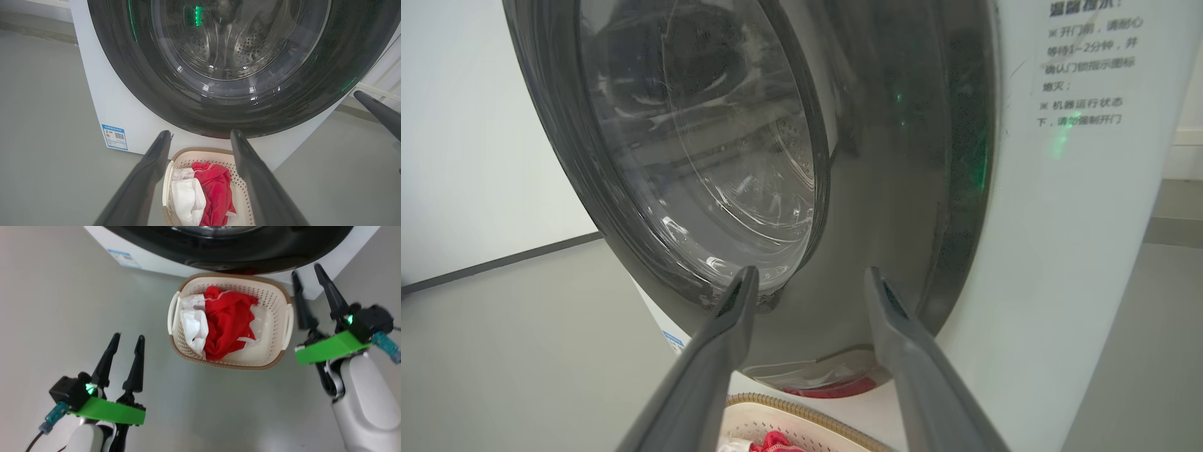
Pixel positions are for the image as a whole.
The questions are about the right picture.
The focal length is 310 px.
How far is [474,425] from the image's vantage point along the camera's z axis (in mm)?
589

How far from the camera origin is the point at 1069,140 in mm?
120

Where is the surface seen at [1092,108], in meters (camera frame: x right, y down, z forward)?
(0.110, -0.044, 0.112)

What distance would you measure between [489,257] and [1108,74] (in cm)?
180.6

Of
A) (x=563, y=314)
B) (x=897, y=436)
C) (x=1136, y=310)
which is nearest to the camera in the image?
(x=1136, y=310)

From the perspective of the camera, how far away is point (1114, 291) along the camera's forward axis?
13.4 cm

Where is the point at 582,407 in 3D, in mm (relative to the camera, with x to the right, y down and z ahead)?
(-441, 368, 604)

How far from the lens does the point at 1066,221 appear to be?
0.133 metres

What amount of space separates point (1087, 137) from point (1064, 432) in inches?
7.21

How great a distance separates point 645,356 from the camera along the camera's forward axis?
70.1cm

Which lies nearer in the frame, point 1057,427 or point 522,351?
point 1057,427

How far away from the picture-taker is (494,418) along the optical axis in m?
0.597

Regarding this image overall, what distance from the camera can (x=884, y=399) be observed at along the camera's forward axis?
27.6cm

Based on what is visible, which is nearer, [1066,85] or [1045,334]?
[1066,85]

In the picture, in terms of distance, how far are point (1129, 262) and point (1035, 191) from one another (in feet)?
0.157

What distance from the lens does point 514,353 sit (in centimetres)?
76.9
